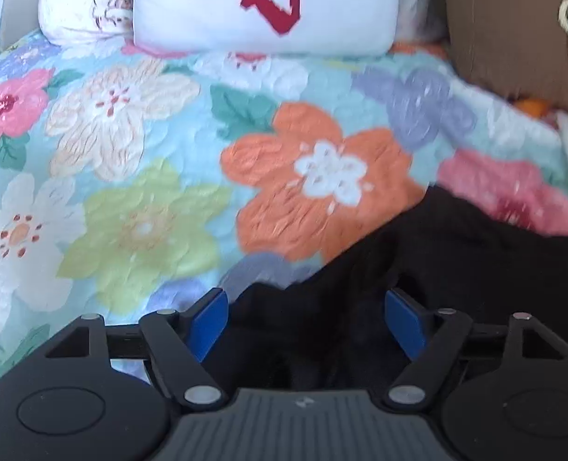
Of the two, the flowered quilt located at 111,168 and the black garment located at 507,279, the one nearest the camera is the black garment.
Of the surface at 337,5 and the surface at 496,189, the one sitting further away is the surface at 337,5.
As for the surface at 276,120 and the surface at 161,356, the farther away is the surface at 276,120.
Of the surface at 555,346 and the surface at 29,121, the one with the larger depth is the surface at 29,121.
